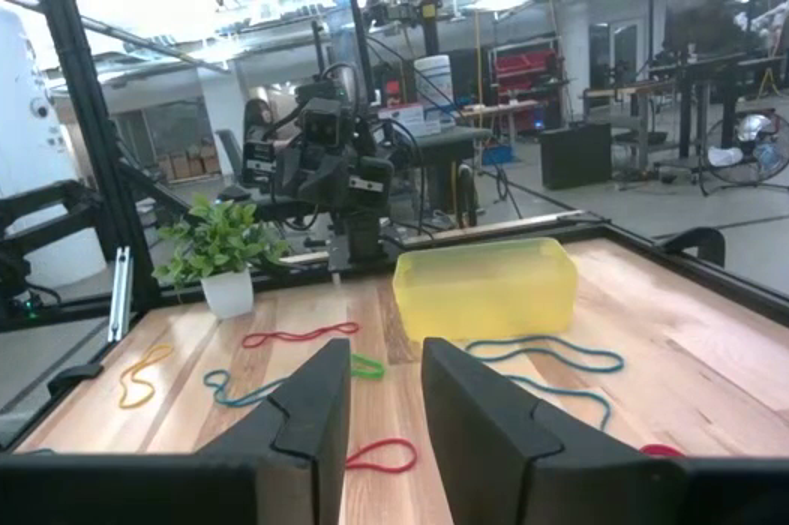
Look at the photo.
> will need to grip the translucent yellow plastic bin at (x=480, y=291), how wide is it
Approximately 178 mm
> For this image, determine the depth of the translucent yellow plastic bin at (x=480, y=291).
Approximately 494 mm
